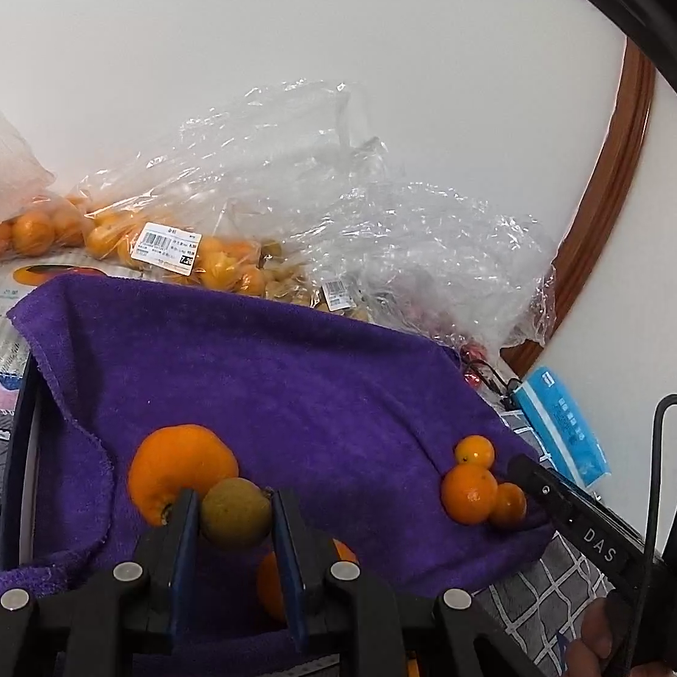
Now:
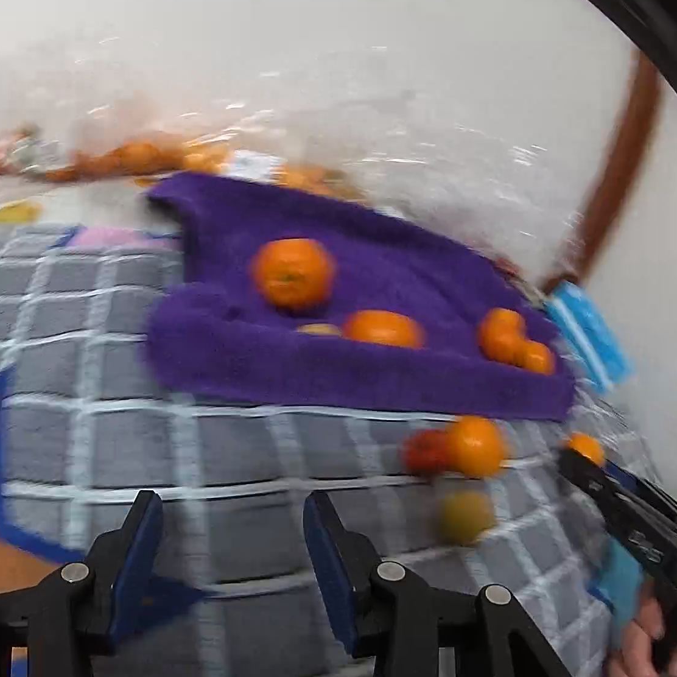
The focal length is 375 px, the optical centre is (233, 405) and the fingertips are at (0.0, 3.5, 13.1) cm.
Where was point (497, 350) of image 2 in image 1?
[465, 510]
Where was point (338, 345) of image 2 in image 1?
[239, 649]
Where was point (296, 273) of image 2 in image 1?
[172, 495]
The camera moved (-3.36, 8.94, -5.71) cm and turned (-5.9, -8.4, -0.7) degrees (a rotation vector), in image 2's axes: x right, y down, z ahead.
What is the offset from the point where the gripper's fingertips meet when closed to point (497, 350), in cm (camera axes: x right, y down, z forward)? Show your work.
In image 1: (465, 510)
Lens distortion: too large to triangulate
Depth by eye ≈ 23.3 cm
Right of the camera ≈ 20.2 cm
Down from the camera ≈ -4.2 cm
From the fingertips = (right, down, depth) - fingertips = (20.2, -4.2, 23.3) - (0.0, 3.5, 13.1) = (20.2, -7.7, 10.2) cm
Is that point where the fingertips would close? no
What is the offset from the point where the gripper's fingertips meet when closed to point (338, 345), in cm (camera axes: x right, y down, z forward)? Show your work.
In image 1: (239, 649)
Lens distortion: too large to triangulate
Depth by eye ≈ 15.5 cm
Right of the camera ≈ 4.5 cm
Down from the camera ≈ -2.6 cm
From the fingertips = (right, down, depth) - fingertips = (4.5, -2.6, 15.5) - (0.0, 3.5, 13.1) = (4.5, -6.1, 2.4) cm
Is that point where the fingertips would close? no
